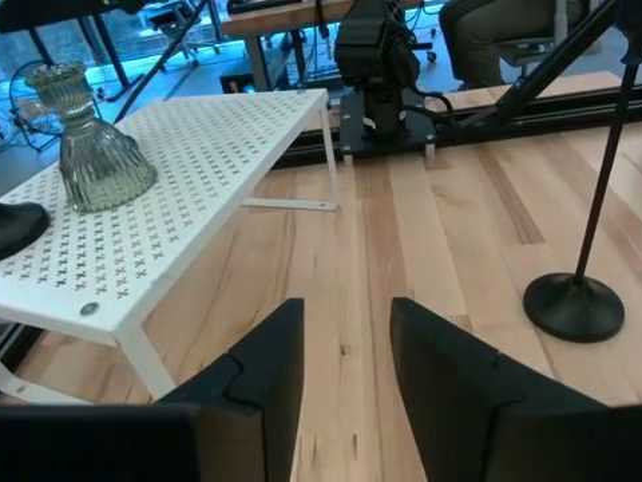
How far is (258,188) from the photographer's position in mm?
577

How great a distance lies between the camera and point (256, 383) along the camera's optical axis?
0.064m

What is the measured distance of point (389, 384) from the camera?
31.4 cm

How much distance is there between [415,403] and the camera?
0.088 m

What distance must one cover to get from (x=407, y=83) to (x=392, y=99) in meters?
0.025

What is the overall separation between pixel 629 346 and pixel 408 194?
262 millimetres

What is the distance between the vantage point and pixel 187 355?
36.8cm

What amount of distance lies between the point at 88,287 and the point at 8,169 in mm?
3371

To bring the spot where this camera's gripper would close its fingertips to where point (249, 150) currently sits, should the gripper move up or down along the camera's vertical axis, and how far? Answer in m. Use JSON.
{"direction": "up", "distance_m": 0.092}

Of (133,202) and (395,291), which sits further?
(395,291)

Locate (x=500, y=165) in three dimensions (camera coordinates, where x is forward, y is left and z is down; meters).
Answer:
(0.519, -0.213, -0.090)

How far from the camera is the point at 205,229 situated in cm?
26.9

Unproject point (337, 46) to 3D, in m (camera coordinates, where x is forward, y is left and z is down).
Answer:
(0.530, -0.020, -0.238)

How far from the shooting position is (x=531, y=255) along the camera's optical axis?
0.393m

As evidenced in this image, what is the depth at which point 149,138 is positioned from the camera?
1.348ft

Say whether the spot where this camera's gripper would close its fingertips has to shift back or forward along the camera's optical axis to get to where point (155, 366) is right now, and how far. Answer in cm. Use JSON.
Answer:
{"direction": "forward", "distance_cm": 12.9}

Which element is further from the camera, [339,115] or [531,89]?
[339,115]

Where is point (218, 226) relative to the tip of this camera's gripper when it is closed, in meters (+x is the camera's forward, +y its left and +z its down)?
(0.171, 0.074, -0.029)

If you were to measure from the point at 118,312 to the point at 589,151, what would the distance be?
0.527 metres

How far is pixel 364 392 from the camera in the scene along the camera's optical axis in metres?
0.312

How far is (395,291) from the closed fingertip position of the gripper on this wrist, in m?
0.284

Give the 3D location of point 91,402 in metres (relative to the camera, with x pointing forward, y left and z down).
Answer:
(0.344, 0.187, 0.131)

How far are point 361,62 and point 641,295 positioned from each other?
1.216 ft

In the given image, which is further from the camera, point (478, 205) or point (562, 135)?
point (562, 135)

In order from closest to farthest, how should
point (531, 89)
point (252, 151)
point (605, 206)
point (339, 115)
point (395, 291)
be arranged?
point (252, 151)
point (395, 291)
point (605, 206)
point (531, 89)
point (339, 115)

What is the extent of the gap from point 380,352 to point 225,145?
21.2cm

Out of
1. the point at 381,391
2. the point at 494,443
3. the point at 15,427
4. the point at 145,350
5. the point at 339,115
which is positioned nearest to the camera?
the point at 15,427
